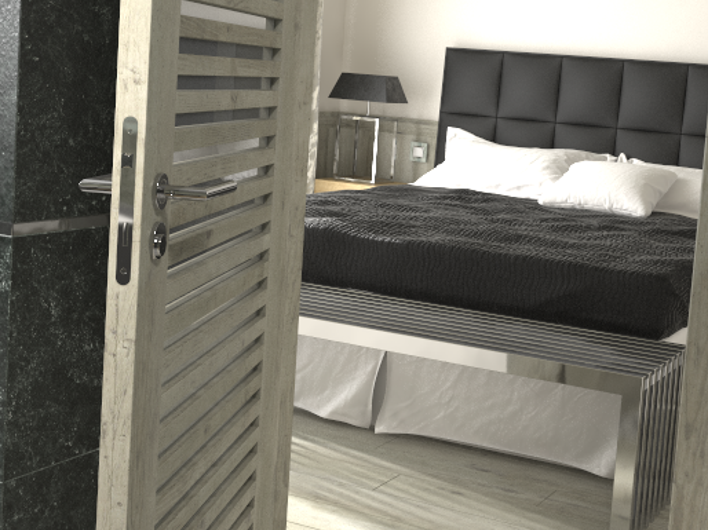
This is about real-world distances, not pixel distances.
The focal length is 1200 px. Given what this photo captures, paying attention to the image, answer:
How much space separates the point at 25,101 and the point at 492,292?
247 cm

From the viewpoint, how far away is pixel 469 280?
4.69m

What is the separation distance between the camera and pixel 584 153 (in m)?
7.08

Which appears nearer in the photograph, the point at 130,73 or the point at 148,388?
the point at 130,73

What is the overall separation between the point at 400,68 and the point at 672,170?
7.08 ft

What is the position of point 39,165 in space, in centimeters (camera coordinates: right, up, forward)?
(-66, 21, 259)

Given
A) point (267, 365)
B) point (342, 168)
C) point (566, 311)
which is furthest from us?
point (342, 168)

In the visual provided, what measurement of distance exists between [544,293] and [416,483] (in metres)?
0.85

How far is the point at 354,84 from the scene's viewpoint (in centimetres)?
766

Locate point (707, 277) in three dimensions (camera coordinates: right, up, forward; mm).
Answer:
(669, -24, 2238)

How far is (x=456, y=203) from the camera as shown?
6300 millimetres

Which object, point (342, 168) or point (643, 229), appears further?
point (342, 168)

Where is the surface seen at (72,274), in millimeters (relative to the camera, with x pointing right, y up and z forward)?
(-617, -18, 2728)

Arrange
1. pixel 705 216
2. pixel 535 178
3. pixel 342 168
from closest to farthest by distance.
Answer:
pixel 705 216, pixel 535 178, pixel 342 168

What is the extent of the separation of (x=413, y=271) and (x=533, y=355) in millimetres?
948

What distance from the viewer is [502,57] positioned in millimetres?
7504

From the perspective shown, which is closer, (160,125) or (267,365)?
(160,125)

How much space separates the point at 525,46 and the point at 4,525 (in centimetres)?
553

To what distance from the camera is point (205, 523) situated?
2507 mm

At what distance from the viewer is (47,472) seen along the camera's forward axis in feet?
9.04

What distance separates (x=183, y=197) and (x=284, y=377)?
1.19 m

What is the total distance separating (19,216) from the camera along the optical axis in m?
2.57

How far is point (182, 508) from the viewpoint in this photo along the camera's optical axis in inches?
92.4
